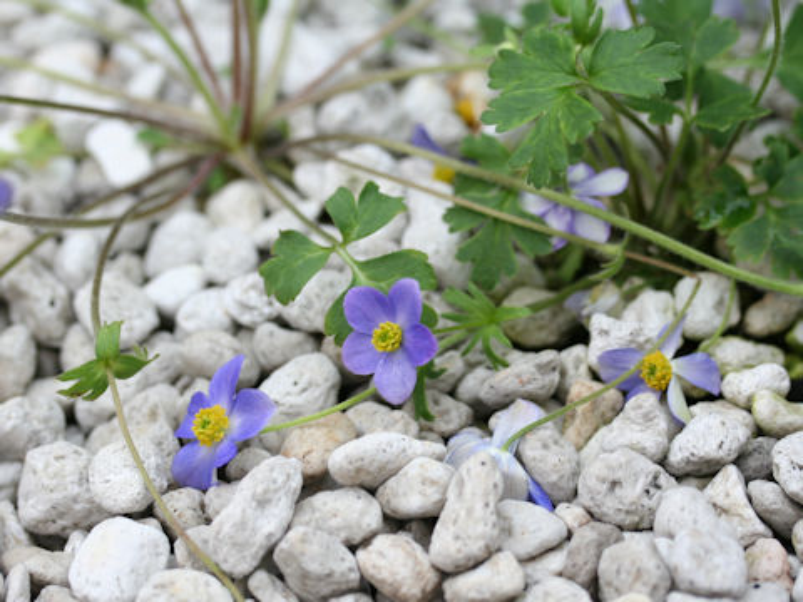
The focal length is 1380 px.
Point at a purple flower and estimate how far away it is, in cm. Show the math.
Location: (218, 427)
Opposite edges: (183, 485), (245, 358)
Size in pixels = √((245 − 183)² + (485 − 358)²) = 141 px
True size ≈ 2.6 cm
Depth = focal length × true size ÷ size in pixels = 1380 × 2.6 ÷ 141 = 25.4 cm
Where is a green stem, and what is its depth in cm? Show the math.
Location: (608, 385)
Opposite edges: (504, 450), (700, 285)
Size in pixels = √((700 − 504)² + (450 − 285)²) = 256 px
True size ≈ 4.6 cm
Depth = focal length × true size ÷ size in pixels = 1380 × 4.6 ÷ 256 = 24.8 cm
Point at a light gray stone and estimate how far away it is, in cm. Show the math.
Location: (469, 515)
Opposite edges: (452, 571), (487, 454)
Size in pixels = √((487 − 452)² + (571 − 454)²) = 122 px
True size ≈ 2.0 cm
Depth = focal length × true size ÷ size in pixels = 1380 × 2.0 ÷ 122 = 22.6 cm
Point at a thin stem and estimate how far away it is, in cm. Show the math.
Location: (365, 82)
Opposite edges: (260, 119), (485, 62)
Size in pixels = √((485 − 260)² + (119 − 62)²) = 232 px
True size ≈ 5.6 cm
Depth = focal length × true size ÷ size in pixels = 1380 × 5.6 ÷ 232 = 33.3 cm
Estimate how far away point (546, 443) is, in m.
0.251
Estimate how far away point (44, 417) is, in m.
0.269
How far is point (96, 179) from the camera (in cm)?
34.1
